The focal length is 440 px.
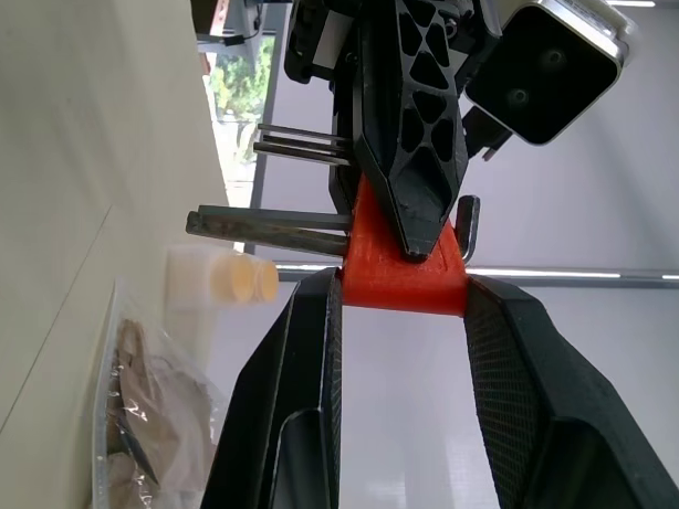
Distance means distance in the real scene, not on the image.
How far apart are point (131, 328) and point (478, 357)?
0.338 metres

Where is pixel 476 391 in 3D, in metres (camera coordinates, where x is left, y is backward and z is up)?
(-0.027, -0.085, -0.027)

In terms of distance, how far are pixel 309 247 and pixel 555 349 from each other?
0.198 ft

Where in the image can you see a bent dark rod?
(471, 228)

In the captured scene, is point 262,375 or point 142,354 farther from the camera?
point 142,354

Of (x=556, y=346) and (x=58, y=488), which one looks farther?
(x=58, y=488)

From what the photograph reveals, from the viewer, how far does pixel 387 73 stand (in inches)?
4.16

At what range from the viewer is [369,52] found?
0.112 metres

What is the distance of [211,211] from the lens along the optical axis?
116 mm

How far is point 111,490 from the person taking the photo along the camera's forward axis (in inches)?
11.28

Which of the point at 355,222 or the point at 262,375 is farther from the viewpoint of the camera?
the point at 355,222

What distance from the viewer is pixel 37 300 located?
0.255m

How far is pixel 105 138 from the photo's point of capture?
0.350 m

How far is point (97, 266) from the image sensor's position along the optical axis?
0.324 m

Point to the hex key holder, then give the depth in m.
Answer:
(407, 275), 0.095 m

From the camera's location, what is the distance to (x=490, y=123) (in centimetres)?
18.8

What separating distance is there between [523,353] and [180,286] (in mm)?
455

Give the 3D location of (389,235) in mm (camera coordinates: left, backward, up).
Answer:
(-12, -102, 4)

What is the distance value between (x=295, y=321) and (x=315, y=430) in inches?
0.74
